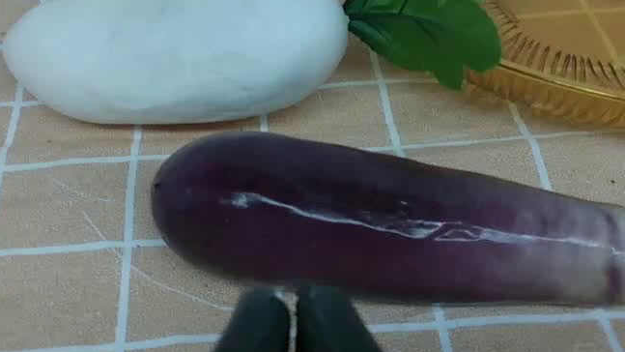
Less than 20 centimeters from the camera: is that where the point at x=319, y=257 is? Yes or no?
no
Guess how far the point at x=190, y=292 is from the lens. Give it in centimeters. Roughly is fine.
About 27 centimeters.
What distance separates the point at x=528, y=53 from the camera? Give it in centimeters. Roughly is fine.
36 centimeters from the camera.
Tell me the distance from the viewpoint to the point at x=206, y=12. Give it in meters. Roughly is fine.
Around 0.29 meters.
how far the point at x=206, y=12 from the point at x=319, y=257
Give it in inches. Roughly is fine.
They're about 4 inches apart.
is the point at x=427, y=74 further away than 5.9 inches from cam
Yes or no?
yes
